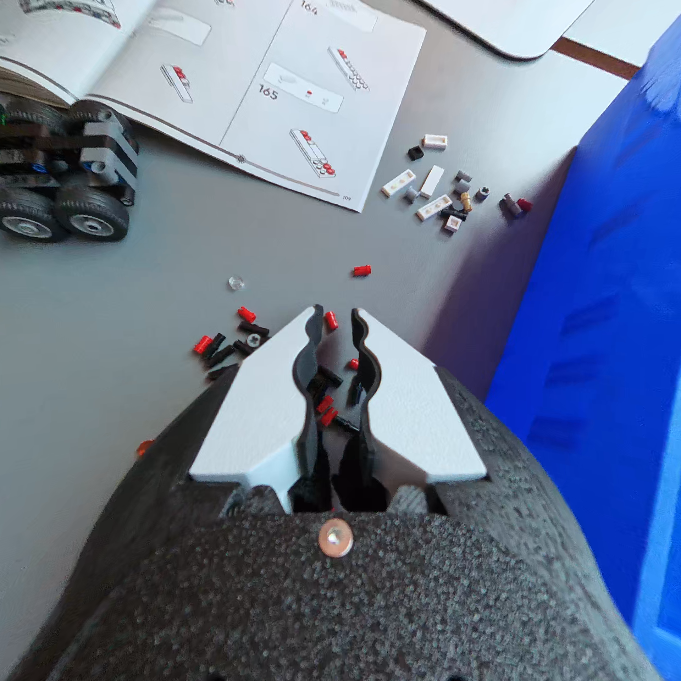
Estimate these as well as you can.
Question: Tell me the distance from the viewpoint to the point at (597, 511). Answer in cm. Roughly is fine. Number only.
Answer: 7

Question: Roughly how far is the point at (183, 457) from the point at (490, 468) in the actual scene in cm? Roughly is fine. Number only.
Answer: 7

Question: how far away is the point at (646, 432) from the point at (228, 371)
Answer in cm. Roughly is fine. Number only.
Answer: 11

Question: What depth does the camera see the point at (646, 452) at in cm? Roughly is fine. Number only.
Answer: 6

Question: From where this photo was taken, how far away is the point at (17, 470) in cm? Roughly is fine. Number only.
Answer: 14

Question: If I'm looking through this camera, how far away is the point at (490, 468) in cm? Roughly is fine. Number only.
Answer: 6

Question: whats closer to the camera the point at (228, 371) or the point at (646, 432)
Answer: point at (646, 432)

